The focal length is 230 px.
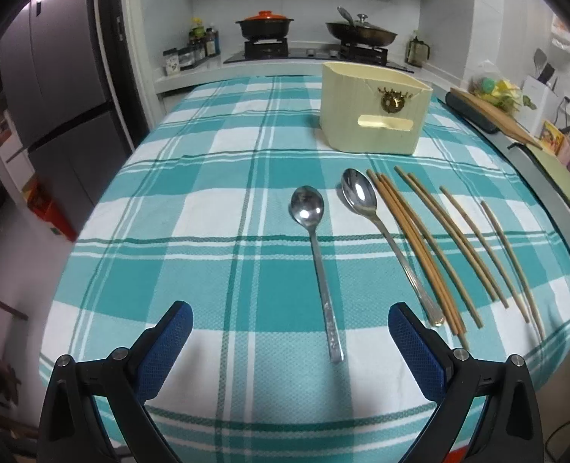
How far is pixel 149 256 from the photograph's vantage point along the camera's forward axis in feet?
0.733

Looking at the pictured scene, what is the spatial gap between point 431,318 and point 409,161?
0.261m

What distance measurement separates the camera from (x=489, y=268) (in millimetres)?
199

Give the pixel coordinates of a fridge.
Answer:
[52,81]

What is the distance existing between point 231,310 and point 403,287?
15.6cm

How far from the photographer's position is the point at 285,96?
51.5cm

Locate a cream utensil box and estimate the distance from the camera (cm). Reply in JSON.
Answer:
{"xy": [375, 107], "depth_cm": 28.0}

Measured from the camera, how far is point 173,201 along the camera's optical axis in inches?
10.87

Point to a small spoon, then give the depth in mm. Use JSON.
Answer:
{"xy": [316, 252], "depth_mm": 224}

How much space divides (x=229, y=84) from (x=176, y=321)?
749 millimetres

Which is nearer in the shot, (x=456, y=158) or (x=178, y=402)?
(x=178, y=402)

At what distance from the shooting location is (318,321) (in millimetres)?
178

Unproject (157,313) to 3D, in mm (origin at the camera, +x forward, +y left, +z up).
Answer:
(181, 116, -74)

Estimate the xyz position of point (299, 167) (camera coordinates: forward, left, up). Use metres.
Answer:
(0.313, -0.020, 0.088)

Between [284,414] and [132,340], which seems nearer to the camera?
[284,414]

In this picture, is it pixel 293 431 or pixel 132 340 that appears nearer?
pixel 293 431

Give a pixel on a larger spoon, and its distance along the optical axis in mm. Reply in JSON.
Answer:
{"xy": [382, 233], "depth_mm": 235}

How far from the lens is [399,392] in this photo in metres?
0.131

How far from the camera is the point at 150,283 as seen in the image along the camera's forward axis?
0.202 m

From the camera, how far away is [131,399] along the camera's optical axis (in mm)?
42

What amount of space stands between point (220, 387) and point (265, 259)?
0.122 metres
